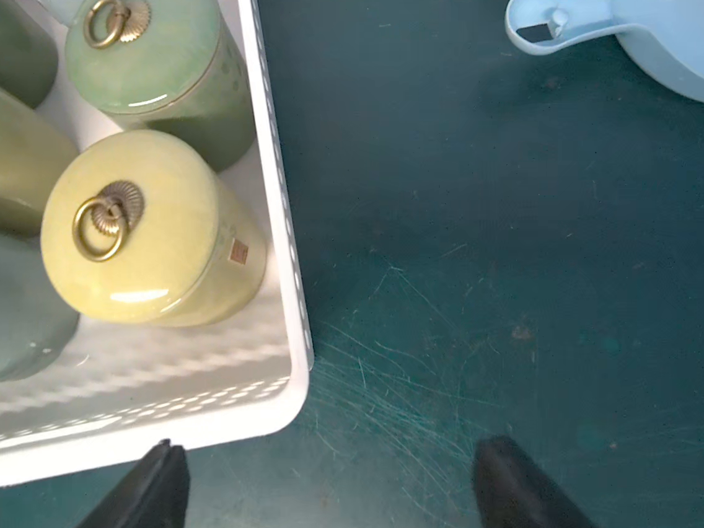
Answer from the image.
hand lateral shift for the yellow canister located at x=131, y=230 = left 3.2 in
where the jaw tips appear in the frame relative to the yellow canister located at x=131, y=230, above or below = below
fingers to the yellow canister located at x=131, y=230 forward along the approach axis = 3.8 in
